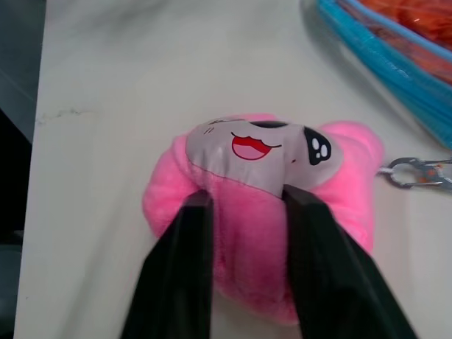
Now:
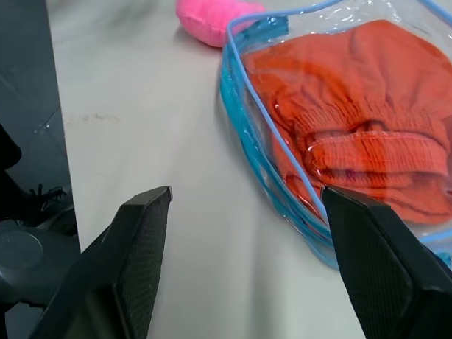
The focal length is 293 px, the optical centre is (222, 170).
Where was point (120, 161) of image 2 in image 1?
[97, 166]
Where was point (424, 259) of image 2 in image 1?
on the gripper
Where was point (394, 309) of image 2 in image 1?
on the gripper
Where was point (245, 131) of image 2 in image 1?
moved
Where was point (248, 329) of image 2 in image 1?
out of view
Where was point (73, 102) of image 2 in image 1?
[52, 95]
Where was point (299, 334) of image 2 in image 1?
out of view
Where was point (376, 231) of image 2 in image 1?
on the gripper
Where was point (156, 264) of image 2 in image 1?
on the gripper
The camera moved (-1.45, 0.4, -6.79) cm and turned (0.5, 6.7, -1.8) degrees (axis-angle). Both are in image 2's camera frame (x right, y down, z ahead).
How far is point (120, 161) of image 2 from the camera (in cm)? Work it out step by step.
Match in image 1: (97, 166)
Lens distortion: small
With the camera's turn undone = (97, 166) rotated by (-0.5, -6.7, 1.8) degrees = (54, 164)
Parallax in x = 54 - 120 = -66 px
Pixels from centre = 54 - 222 = -168 px
Depth = (focal length * move right - pixels from centre * move ahead) / parallax = (293 * (-1.45) - (-168) * (-6.79)) / (-66) = (-424.85 - 1140.72) / (-66) = -1565.57 / (-66) = 23.7 cm
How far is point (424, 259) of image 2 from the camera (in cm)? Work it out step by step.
Match in image 1: it moves with the camera, so can't triangulate
Depth ~ 6.0 cm
